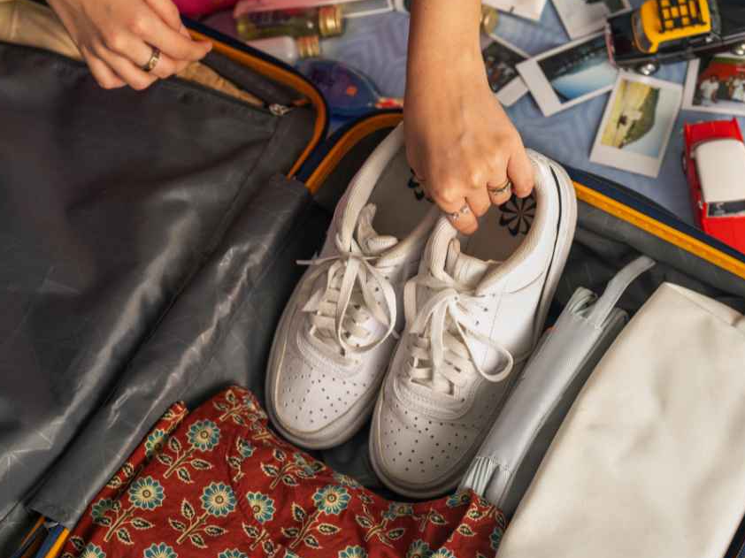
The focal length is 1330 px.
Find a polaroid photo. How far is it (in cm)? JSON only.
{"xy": [742, 86], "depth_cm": 115.9}
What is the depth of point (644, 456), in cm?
91.3
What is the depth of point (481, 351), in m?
0.996
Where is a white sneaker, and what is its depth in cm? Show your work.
Location: (468, 333)
Endpoints: (392, 489), (551, 161)
Size in pixels = √((551 - 392)² + (489 - 161)²) = 365 px
Physical size ≈ 27.4 cm
Distance = focal length · physical size / size in pixels = 1330 · 27.4 / 365 = 99.8 cm
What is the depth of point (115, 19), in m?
0.891
